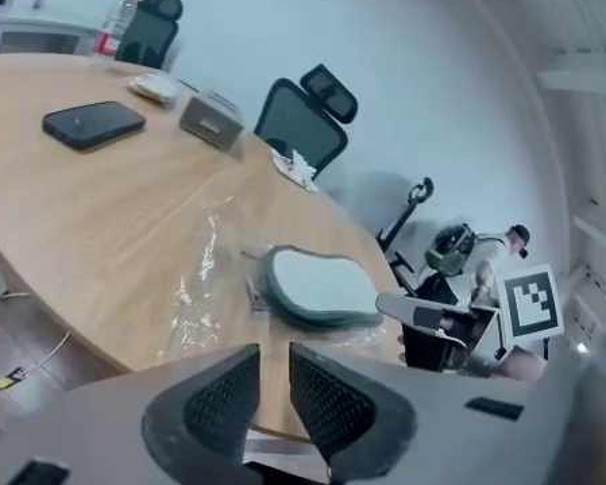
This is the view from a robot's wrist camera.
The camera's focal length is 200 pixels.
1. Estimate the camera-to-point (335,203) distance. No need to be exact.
33 in
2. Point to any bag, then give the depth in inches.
(200,277), 6 in
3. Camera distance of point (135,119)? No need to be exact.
9 in
